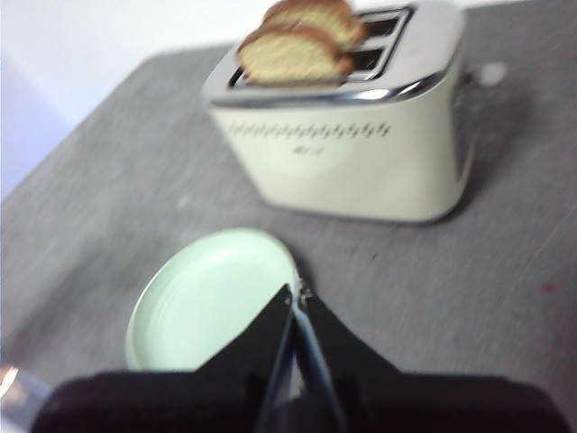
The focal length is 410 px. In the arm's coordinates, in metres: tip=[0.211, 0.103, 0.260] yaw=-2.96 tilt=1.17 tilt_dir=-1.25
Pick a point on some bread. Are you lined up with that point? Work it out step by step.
Bread: pixel (285, 51)
Spot straight below the gripper: below the image
Error right in the image ~ -0.021 m
Error up in the image ~ 0.272 m
Image right, in the arm's axes = (cos(yaw), sin(yaw)) = (cos(-2.96), sin(-2.96)) = (-0.984, -0.181)
Image up, in the arm's axes = (-sin(yaw), cos(yaw)) = (0.181, -0.984)
Move = error right * image right + error up * image up = -0.021 * (-0.984, -0.181) + 0.272 * (0.181, -0.984) = (0.070, -0.264) m
New position = tip + move = (0.211, 0.103) + (0.070, -0.264) = (0.281, -0.161) m
Distance to move = sqrt(0.070**2 + (-0.264)**2) = 0.273 m
Lined up (within 0.02 m)? 0.273 >= 0.02, so no
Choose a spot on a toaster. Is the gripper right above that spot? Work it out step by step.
Toaster: pixel (367, 143)
Spot straight below the gripper: below the image
Error right in the image ~ 0.032 m
Error up in the image ~ 0.217 m
Image right, in the arm's axes = (cos(yaw), sin(yaw)) = (cos(-2.96), sin(-2.96)) = (-0.984, -0.181)
Image up, in the arm's axes = (-sin(yaw), cos(yaw)) = (0.181, -0.984)
Move = error right * image right + error up * image up = 0.032 * (-0.984, -0.181) + 0.217 * (0.181, -0.984) = (0.008, -0.219) m
New position = tip + move = (0.211, 0.103) + (0.008, -0.219) = (0.219, -0.116) m
Distance to move = sqrt(0.008**2 + (-0.219)**2) = 0.219 m
Lined up (within 0.02 m)? 0.219 >= 0.02, so no
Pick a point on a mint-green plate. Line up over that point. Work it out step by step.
Mint-green plate: pixel (203, 298)
Spot straight below the gripper: below the image
Error right in the image ~ -0.186 m
Error up in the image ~ 0.186 m
Image right, in the arm's axes = (cos(yaw), sin(yaw)) = (cos(-2.96), sin(-2.96)) = (-0.984, -0.181)
Image up, in the arm's axes = (-sin(yaw), cos(yaw)) = (0.181, -0.984)
Move = error right * image right + error up * image up = -0.186 * (-0.984, -0.181) + 0.186 * (0.181, -0.984) = (0.217, -0.149) m
New position = tip + move = (0.211, 0.103) + (0.217, -0.149) = (0.428, -0.046) m
Distance to move = sqrt(0.217**2 + (-0.149)**2) = 0.263 m
Lined up before moving (within 0.02 m)? 0.263 >= 0.02, so no
